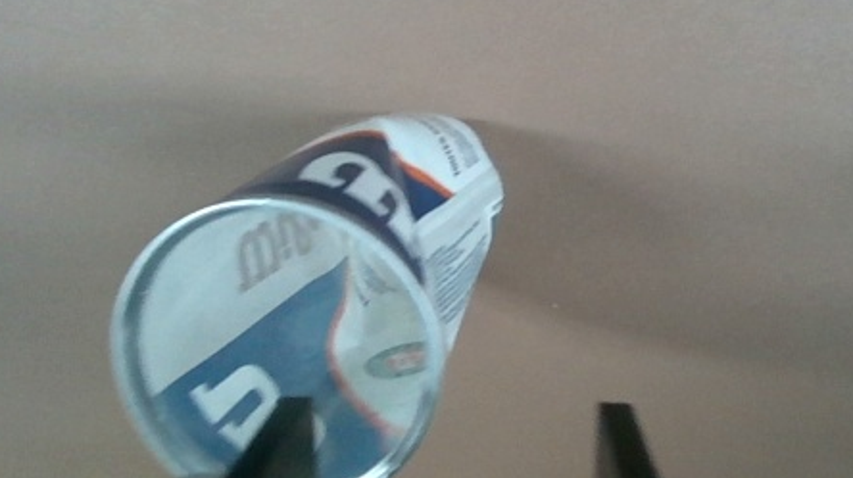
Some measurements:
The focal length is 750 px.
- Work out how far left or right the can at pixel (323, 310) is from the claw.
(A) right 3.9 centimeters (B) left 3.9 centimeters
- (B)
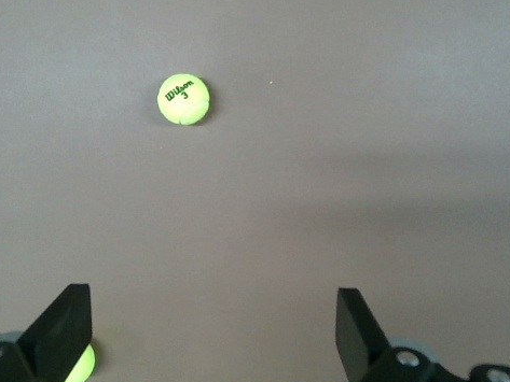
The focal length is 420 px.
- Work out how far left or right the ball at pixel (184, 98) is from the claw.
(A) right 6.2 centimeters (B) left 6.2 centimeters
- (B)
